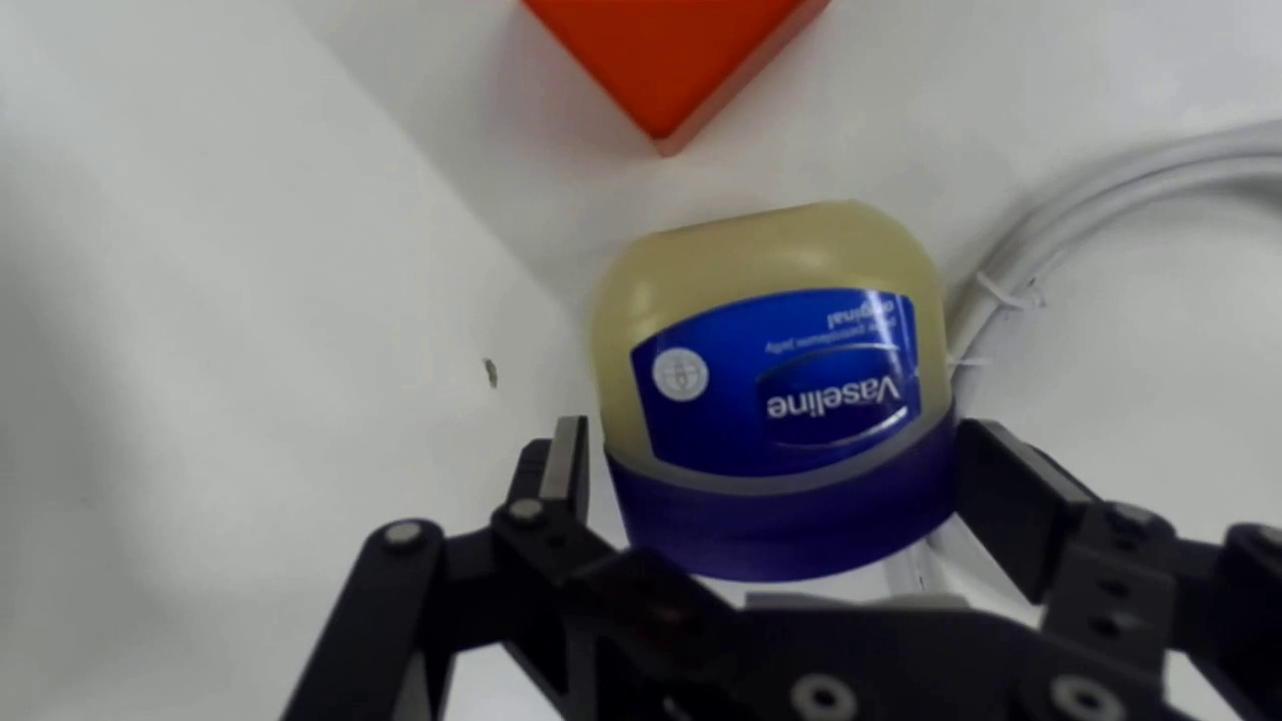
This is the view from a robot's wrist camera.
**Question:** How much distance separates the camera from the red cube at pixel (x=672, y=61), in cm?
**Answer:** 10.6

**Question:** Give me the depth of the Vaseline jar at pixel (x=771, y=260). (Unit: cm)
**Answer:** 12.6

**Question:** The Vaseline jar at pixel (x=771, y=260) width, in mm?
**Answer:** 70

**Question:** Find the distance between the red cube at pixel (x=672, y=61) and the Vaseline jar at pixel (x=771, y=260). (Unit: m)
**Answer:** 0.039

